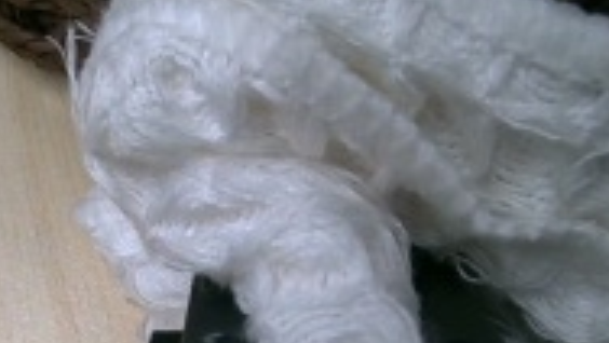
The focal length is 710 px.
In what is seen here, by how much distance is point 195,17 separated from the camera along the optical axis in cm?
7.8

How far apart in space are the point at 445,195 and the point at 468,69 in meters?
0.016

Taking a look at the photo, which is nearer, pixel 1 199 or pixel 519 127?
pixel 519 127

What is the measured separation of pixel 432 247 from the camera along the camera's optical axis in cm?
9.3

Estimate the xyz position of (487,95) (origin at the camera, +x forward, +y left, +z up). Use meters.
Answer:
(0.076, -0.019, 0.008)

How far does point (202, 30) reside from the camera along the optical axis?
7.8 centimetres

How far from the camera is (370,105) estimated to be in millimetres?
79

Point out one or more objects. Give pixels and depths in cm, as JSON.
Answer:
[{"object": "cloth", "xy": [338, 179], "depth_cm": 8.4}]

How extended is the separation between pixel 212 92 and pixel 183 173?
0.012 meters

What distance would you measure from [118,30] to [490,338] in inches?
2.19

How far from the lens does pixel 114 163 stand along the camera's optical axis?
88 millimetres

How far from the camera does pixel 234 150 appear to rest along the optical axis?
0.083 metres

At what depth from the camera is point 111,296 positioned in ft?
0.396

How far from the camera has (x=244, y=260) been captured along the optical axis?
84 mm

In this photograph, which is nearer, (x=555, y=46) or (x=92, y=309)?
(x=555, y=46)

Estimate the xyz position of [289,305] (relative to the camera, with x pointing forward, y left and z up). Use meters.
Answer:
(0.077, 0.002, -0.015)
